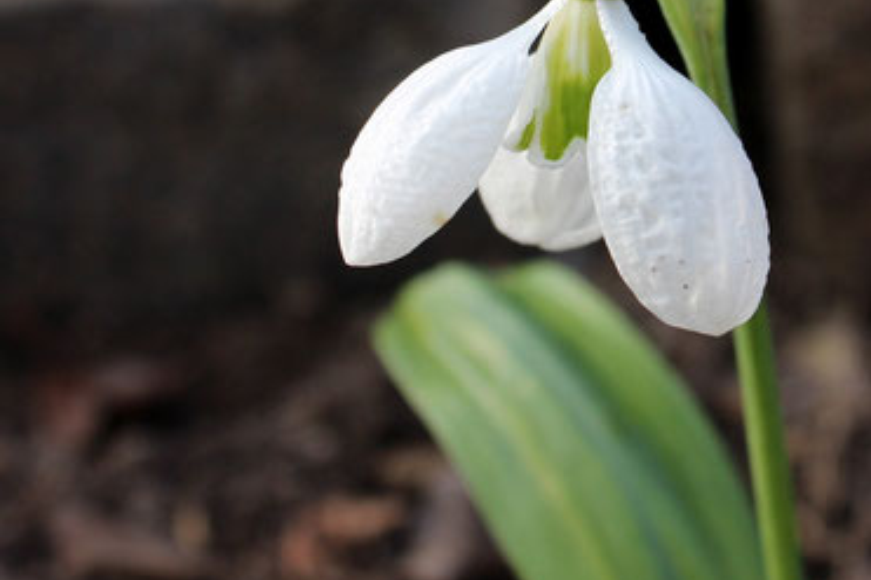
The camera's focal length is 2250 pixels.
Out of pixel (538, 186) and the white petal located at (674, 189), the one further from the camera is pixel (538, 186).
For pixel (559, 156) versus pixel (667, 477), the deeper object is pixel (667, 477).
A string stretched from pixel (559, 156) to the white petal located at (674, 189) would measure 2 centimetres.
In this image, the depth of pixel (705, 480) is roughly 22 centimetres.
